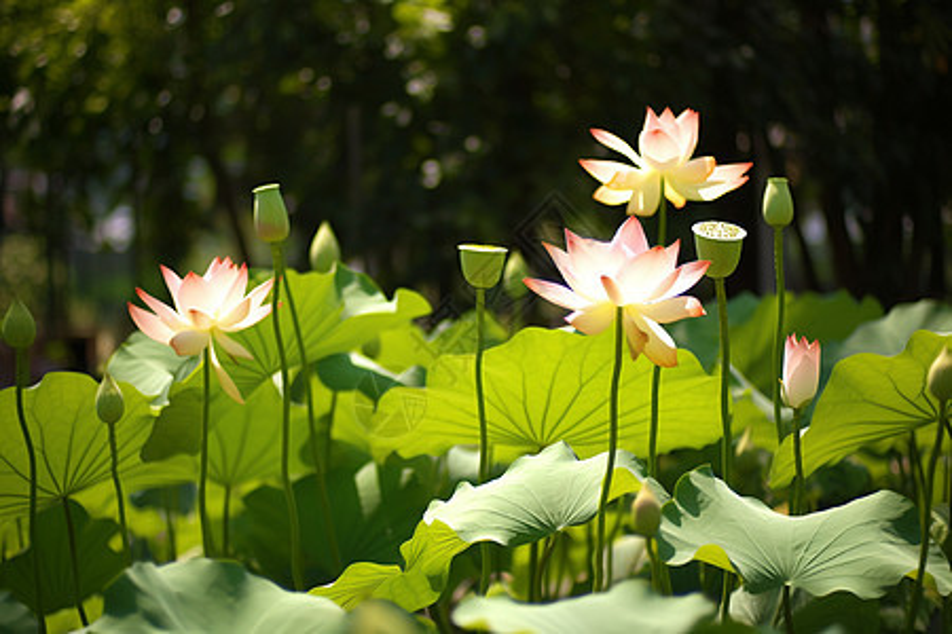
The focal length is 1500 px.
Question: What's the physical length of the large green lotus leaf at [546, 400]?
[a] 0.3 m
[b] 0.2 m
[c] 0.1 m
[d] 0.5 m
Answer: d

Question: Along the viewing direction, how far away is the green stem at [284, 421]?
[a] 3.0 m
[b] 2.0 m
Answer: b

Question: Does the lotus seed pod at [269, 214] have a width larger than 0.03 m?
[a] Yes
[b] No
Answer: a

